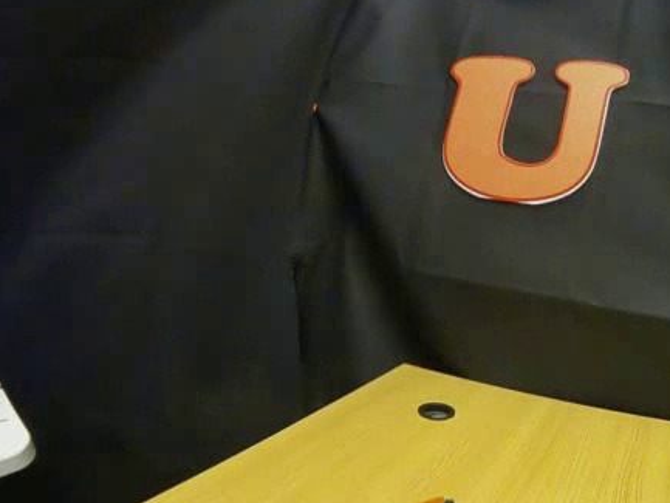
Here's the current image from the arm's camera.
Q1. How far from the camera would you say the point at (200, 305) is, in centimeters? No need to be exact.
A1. 82 centimeters

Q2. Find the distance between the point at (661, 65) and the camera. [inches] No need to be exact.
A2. 23 inches

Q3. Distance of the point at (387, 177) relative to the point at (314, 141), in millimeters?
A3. 176 millimeters

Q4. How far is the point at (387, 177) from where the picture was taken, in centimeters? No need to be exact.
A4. 82 centimeters

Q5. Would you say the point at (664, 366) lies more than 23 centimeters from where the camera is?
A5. yes

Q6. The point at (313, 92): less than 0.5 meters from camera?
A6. no

